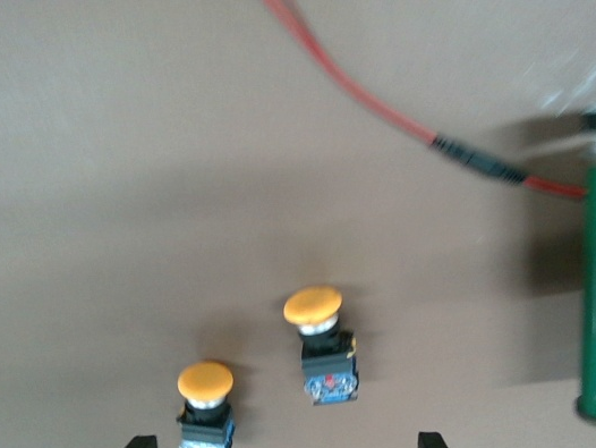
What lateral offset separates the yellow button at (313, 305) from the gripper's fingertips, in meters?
right: 0.007
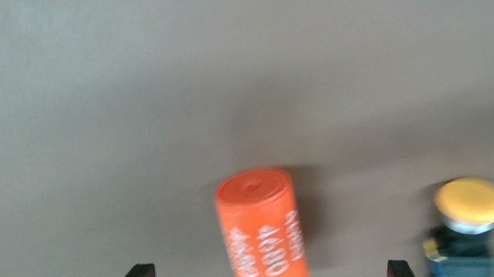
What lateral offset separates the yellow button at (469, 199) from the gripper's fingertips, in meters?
right: 0.111
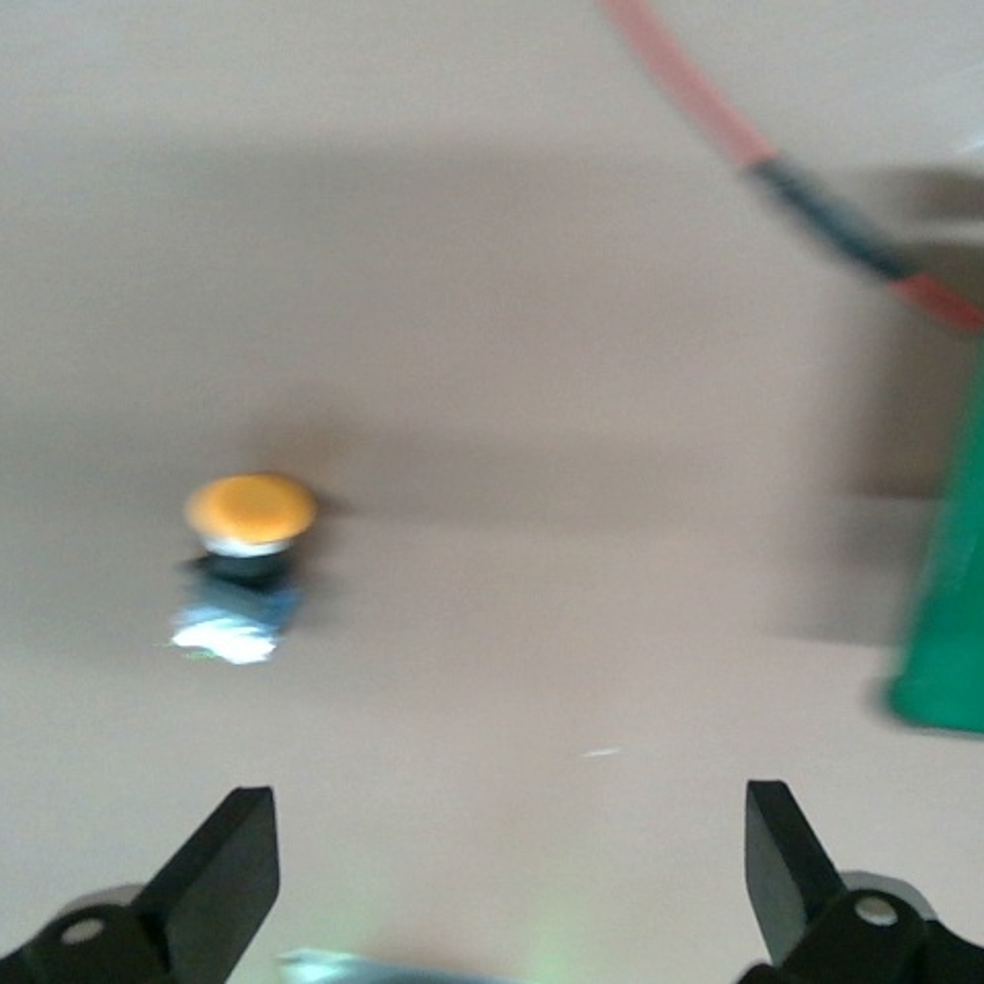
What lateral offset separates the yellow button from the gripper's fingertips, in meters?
left: 0.117
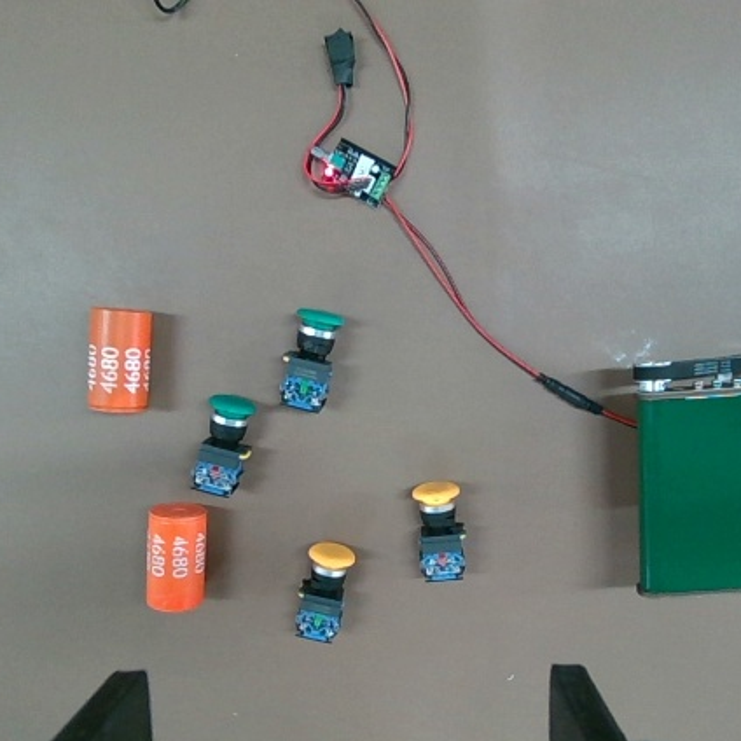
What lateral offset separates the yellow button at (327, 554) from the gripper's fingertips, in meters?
left: 0.048
